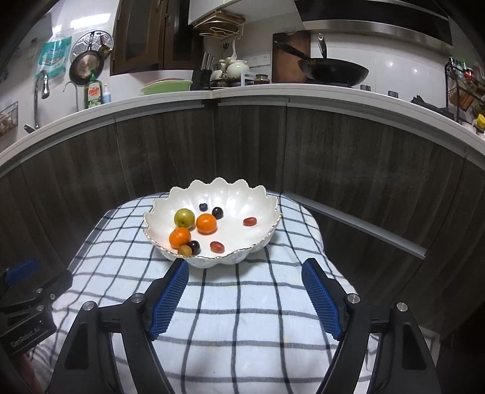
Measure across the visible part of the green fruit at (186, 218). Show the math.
Physical size ~ 4.8 cm
Opposite edges: (173, 218), (195, 218)
Size in the image = 195 - 173 = 22 px
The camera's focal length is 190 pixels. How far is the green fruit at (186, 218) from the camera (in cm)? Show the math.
Distance from the camera = focal length * physical size / size in the image = 190 * 4.8 / 22 = 41.5 cm
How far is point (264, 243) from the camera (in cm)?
31.2
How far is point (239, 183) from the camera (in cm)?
48.2
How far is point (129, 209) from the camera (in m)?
0.491
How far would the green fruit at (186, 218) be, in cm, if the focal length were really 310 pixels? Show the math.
Distance from the camera = focal length * physical size / size in the image = 310 * 4.8 / 22 = 67.6 cm
